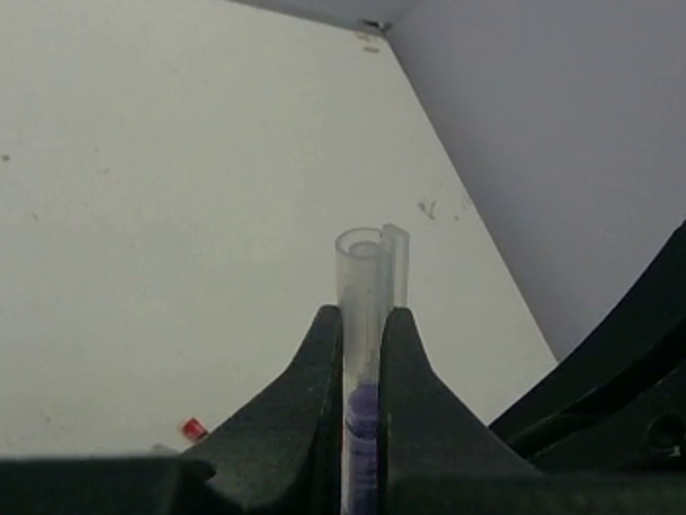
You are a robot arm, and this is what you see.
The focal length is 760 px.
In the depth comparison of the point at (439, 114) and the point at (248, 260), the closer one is the point at (248, 260).
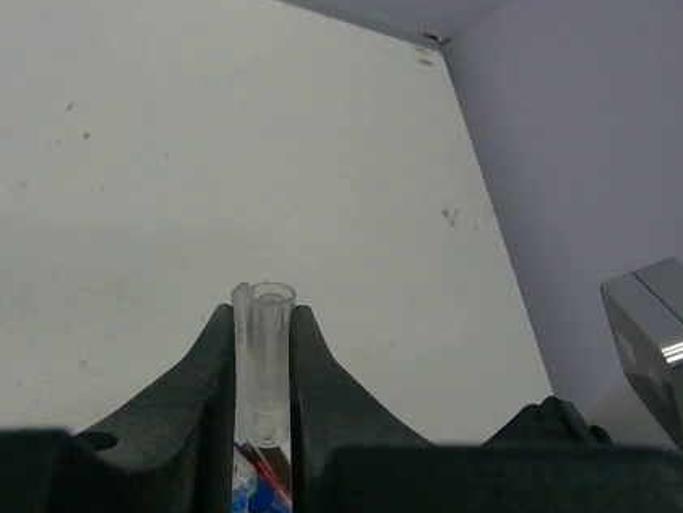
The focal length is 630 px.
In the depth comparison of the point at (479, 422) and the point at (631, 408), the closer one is the point at (631, 408).
